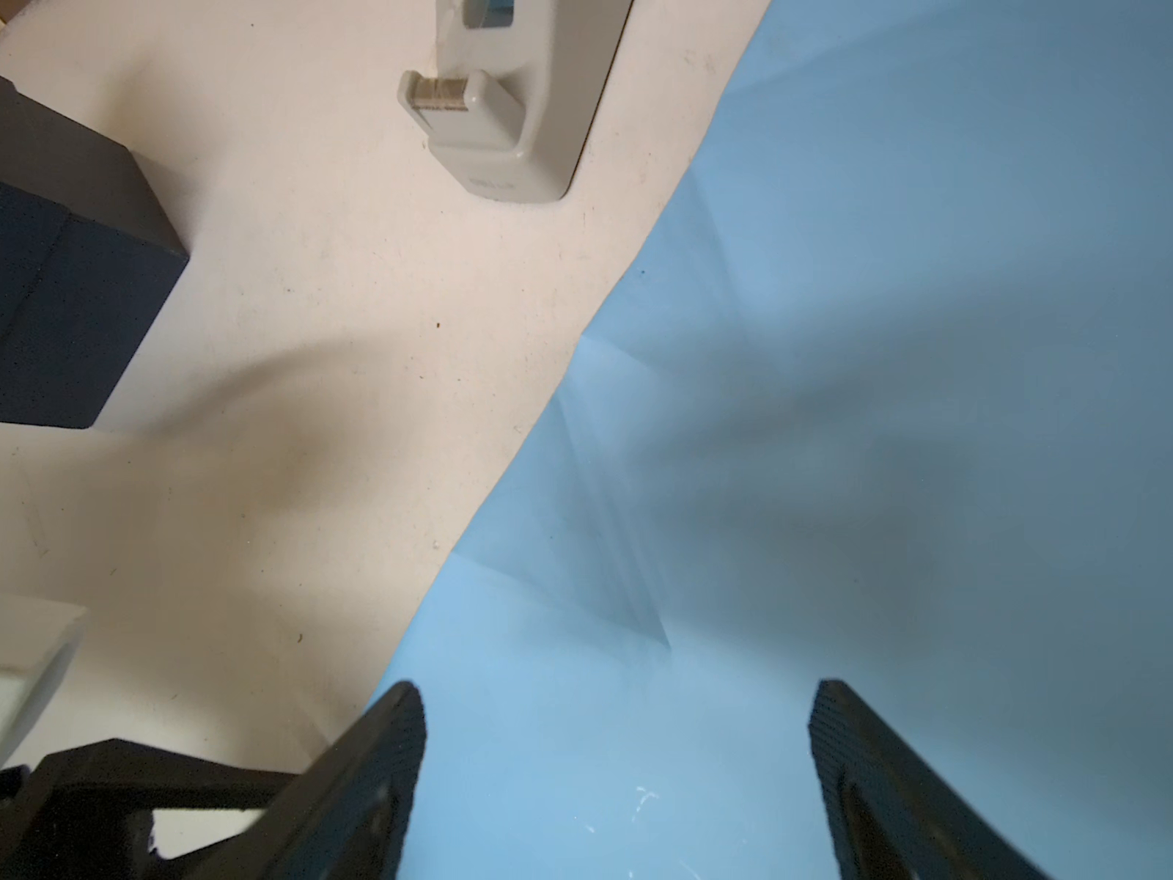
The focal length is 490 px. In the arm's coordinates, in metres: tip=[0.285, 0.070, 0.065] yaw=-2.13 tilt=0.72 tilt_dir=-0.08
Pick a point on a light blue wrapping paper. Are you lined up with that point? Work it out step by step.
Light blue wrapping paper: pixel (888, 382)
Where the gripper would land if it went straight down: (685, 645)
Offset right in the image ~ 0.059 m
Offset up in the image ~ 0.069 m
Image right, in the arm's axes = (cos(yaw), sin(yaw)) = (cos(-2.13), sin(-2.13)) = (-0.531, -0.848)
Image up, in the arm's axes = (-sin(yaw), cos(yaw)) = (0.848, -0.531)
Move = offset right * image right + offset up * image up = 0.059 * (-0.531, -0.848) + 0.069 * (0.848, -0.531) = (0.027, -0.087) m
New position = tip + move = (0.285, 0.070) + (0.027, -0.087) = (0.312, -0.017) m
Distance to move = sqrt(0.027**2 + (-0.087)**2) = 0.091 m
Lined up (within 0.02 m)? 0.091 >= 0.02, so no
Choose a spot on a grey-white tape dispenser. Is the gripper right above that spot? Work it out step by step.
Grey-white tape dispenser: pixel (507, 114)
Where the gripper would land if it went straight down: (685, 645)
Offset right in the image ~ -0.046 m
Offset up in the image ~ 0.153 m
Image right, in the arm's axes = (cos(yaw), sin(yaw)) = (cos(-2.13), sin(-2.13)) = (-0.531, -0.848)
Image up, in the arm's axes = (-sin(yaw), cos(yaw)) = (0.848, -0.531)
Move = offset right * image right + offset up * image up = -0.046 * (-0.531, -0.848) + 0.153 * (0.848, -0.531) = (0.154, -0.042) m
New position = tip + move = (0.285, 0.070) + (0.154, -0.042) = (0.439, 0.028) m
Distance to move = sqrt(0.154**2 + (-0.042)**2) = 0.160 m
Lined up (within 0.02 m)? 0.160 >= 0.02, so no
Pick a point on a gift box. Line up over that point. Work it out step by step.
Gift box: pixel (27, 290)
Where the gripper would land if it went straight down: (685, 645)
Offset right in the image ~ -0.320 m
Offset up in the image ~ 0.137 m
Image right, in the arm's axes = (cos(yaw), sin(yaw)) = (cos(-2.13), sin(-2.13)) = (-0.531, -0.848)
Image up, in the arm's axes = (-sin(yaw), cos(yaw)) = (0.848, -0.531)
Move = offset right * image right + offset up * image up = -0.320 * (-0.531, -0.848) + 0.137 * (0.848, -0.531) = (0.286, 0.199) m
New position = tip + move = (0.285, 0.070) + (0.286, 0.199) = (0.571, 0.269) m
Distance to move = sqrt(0.286**2 + 0.199**2) = 0.348 m
Lined up before moving (within 0.02 m)? 0.348 >= 0.02, so no
